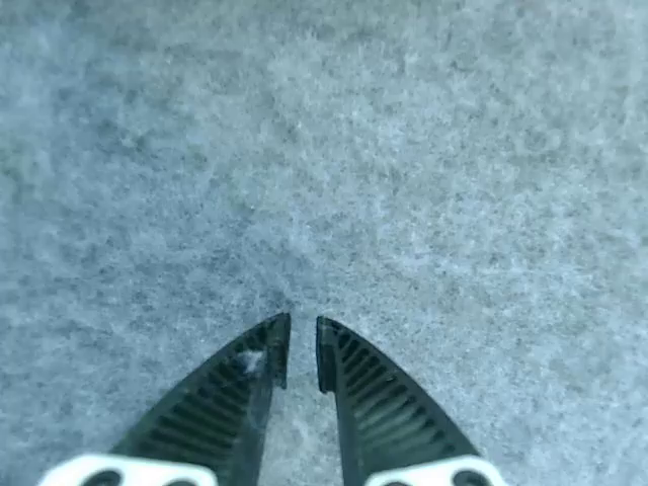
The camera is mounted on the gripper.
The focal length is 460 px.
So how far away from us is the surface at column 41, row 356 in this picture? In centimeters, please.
The camera is 12.5 centimeters from the surface at column 41, row 356.
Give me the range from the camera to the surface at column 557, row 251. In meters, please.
The surface at column 557, row 251 sits about 0.144 meters away.
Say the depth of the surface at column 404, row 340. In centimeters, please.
13.6 centimeters or so.
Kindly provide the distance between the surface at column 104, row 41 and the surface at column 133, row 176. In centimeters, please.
roughly 4.3 centimeters
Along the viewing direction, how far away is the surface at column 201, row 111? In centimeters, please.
The camera is 13.8 centimeters from the surface at column 201, row 111.
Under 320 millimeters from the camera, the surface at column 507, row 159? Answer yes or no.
Yes
